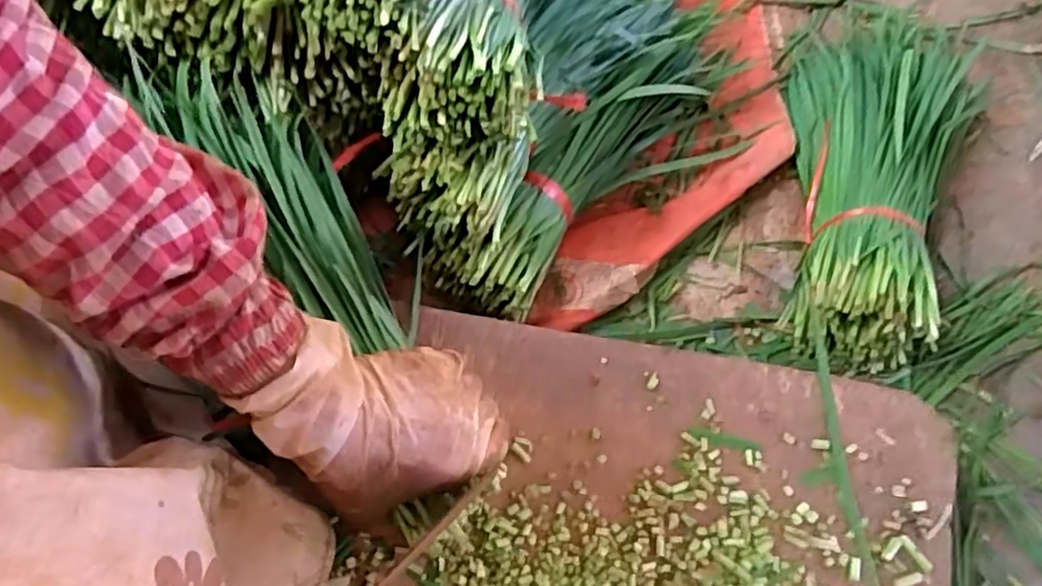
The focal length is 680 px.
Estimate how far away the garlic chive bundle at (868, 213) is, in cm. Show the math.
Edge pixels: (880, 8), (880, 375)
Real size ≈ 32.8 cm
Apparent size = 375 - 8 = 367 px
Depth = focal length × real size / apparent size = 680 × 32.8 / 367 = 60.8 cm
